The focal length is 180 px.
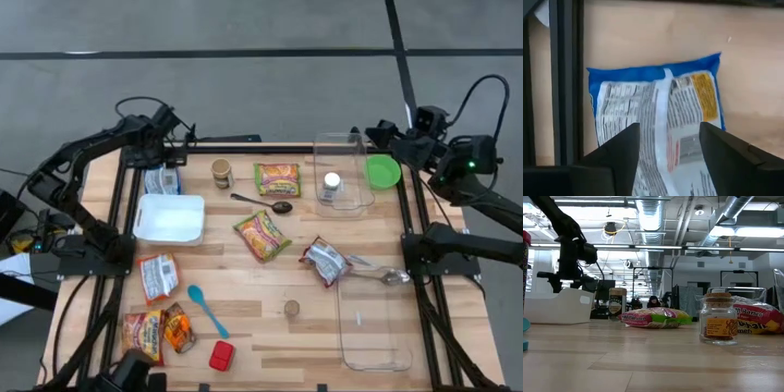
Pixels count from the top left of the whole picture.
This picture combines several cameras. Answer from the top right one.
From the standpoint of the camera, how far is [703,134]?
0.099 metres

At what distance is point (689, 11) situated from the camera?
0.495ft

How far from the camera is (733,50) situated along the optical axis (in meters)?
0.153

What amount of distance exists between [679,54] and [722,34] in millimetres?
41

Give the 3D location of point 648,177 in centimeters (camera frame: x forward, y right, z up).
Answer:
(13.8, -0.4, -6.2)

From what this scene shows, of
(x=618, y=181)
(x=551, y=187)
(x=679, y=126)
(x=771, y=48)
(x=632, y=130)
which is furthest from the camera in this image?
(x=771, y=48)

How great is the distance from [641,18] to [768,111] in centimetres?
14.3

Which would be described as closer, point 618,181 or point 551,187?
point 551,187

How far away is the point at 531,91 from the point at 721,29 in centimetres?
19.1

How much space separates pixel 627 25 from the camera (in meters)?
0.158

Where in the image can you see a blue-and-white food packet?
(660,114)

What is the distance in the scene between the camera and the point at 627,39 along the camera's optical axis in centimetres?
16.0

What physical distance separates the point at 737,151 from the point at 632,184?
2.01 inches

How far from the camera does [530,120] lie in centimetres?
17.8

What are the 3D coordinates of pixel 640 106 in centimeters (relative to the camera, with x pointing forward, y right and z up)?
(13.5, -1.0, -0.7)

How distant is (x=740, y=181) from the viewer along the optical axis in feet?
0.209

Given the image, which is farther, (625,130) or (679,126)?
(679,126)

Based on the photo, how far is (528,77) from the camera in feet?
0.561

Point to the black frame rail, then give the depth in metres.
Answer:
[565, 81], 0.156 metres
